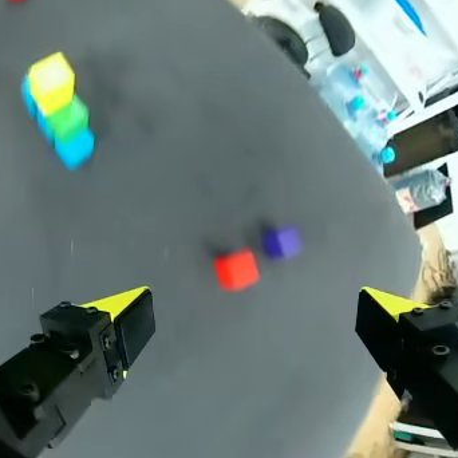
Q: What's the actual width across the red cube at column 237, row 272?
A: Approximately 4.1cm.
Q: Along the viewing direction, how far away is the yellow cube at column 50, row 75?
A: 16.2cm or so.
